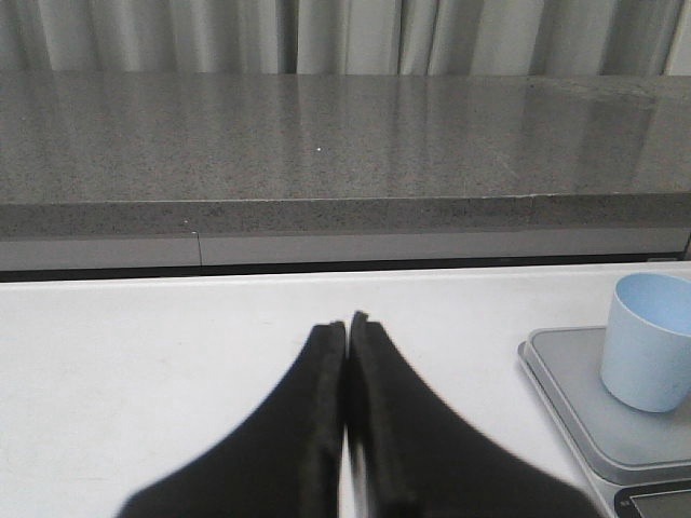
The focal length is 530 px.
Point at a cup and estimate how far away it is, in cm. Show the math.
Location: (651, 339)
Opposite edges: (645, 272), (645, 411)
Apparent span = 411 - 272 = 139 px
True span ≈ 10.2 cm
Distance = focal length * true span / apparent span = 530 * 10.2 / 139 = 38.9 cm
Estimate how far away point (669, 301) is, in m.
0.398
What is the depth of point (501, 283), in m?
0.608
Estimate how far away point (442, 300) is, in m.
0.575
